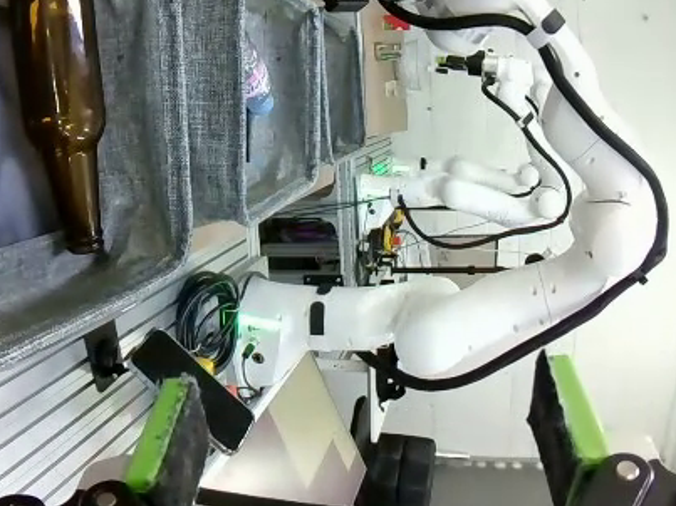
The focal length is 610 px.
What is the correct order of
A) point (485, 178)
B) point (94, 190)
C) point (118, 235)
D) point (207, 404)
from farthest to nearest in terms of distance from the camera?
point (485, 178)
point (207, 404)
point (118, 235)
point (94, 190)

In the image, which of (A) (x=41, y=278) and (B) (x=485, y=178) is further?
(B) (x=485, y=178)

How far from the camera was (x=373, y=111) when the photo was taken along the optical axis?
7.247 feet

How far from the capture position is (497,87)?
1.968m

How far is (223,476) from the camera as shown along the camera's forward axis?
0.892m

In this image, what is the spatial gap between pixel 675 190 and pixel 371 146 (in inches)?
85.97

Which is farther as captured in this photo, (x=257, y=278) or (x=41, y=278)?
(x=257, y=278)

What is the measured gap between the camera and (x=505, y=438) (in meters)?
3.984

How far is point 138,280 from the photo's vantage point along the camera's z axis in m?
0.388

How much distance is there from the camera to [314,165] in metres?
0.748

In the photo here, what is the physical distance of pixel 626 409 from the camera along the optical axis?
12.357ft

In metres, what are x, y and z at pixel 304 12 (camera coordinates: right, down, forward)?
(-0.036, -0.290, 0.694)

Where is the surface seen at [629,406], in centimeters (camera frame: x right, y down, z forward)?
(200.7, 104.9, 375.4)

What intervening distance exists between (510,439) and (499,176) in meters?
2.401

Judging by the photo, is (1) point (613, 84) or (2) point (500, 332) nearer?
(2) point (500, 332)

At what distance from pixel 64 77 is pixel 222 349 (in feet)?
2.226

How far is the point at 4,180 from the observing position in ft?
1.105

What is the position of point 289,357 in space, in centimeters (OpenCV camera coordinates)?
(-8.3, 18.4, 105.3)

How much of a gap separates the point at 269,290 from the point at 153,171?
63.8cm

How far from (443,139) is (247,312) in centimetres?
289.0

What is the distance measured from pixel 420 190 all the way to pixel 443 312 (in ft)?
4.213

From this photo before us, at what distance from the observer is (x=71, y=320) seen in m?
0.294

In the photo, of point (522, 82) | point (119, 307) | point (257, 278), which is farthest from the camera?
point (522, 82)
